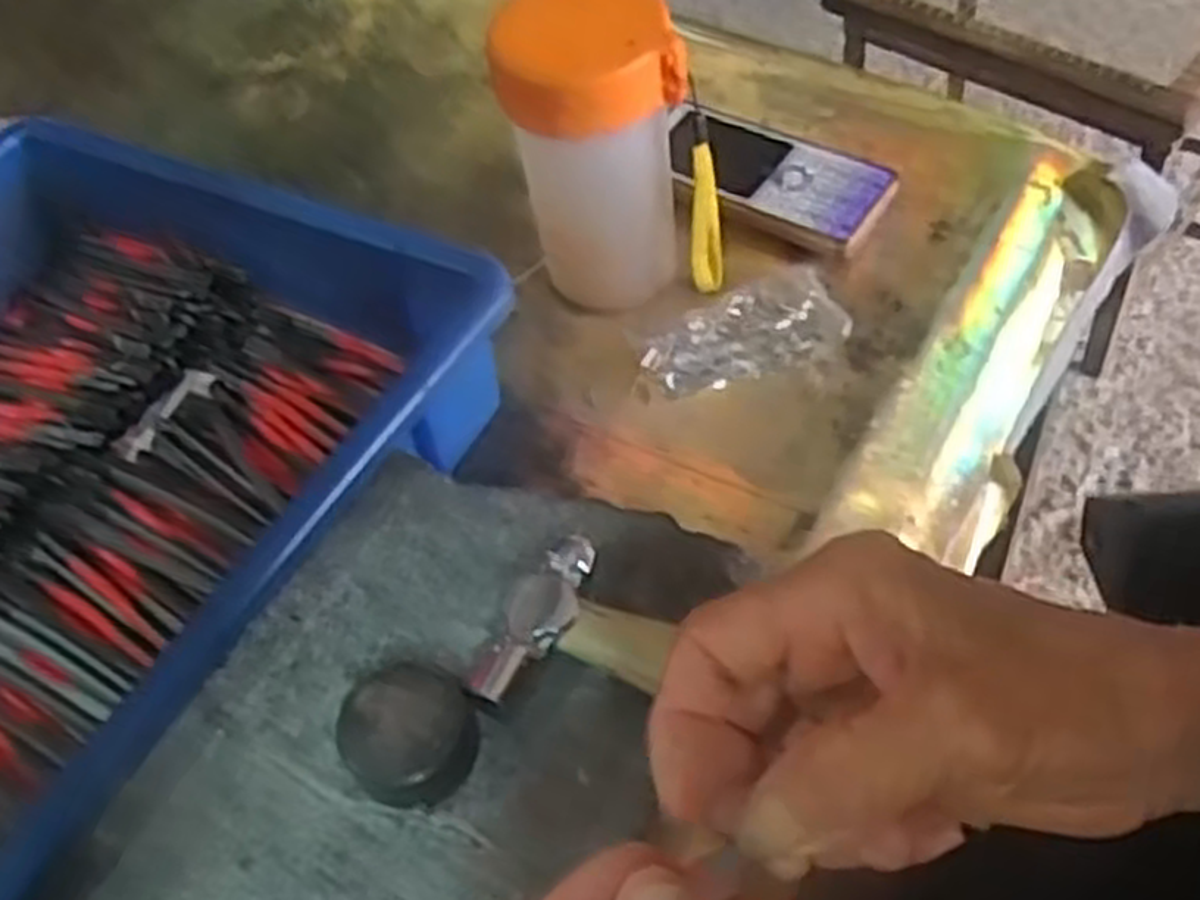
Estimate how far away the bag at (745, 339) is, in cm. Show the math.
Endpoints: (640, 374), (849, 314)
Actual size ≈ 9.4 cm
Apparent size = √((849 − 640)² + (374 − 314)²) = 217 px
Focal length ≈ 1150 px
Depth = focal length × actual size ÷ apparent size = 1150 × 9.4 ÷ 217 = 49.8 cm
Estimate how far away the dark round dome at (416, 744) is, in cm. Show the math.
Endpoints: (407, 661), (407, 808)
Actual size ≈ 4.3 cm
Apparent size = 808 − 661 = 147 px
Depth = focal length × actual size ÷ apparent size = 1150 × 4.3 ÷ 147 = 33.6 cm
